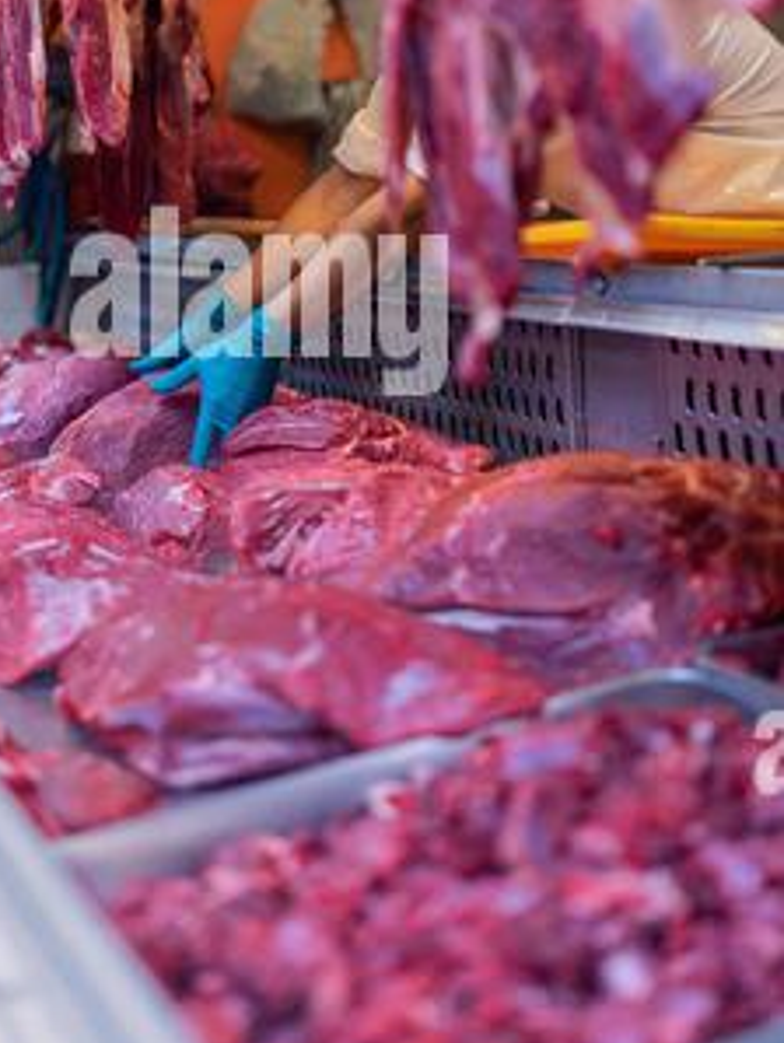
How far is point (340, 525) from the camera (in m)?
1.969
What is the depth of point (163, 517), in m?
2.168
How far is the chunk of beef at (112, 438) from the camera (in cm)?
255.3
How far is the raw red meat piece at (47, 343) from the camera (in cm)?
367.2
